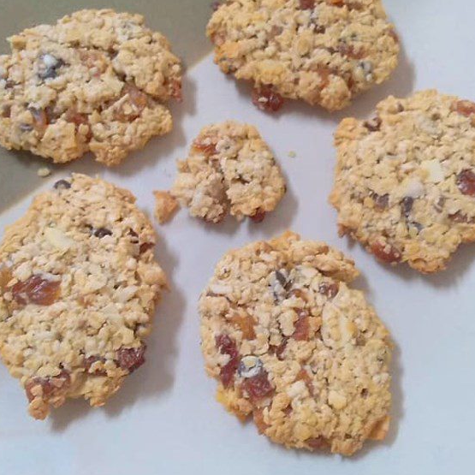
Prompt: What's the broken cookie piece at column 228, row 175's width? Answer in metres.
Response: 0.035

Prompt: How long is it, the dried fruit chunk at column 36, row 290? Answer in metres.
Response: 0.015

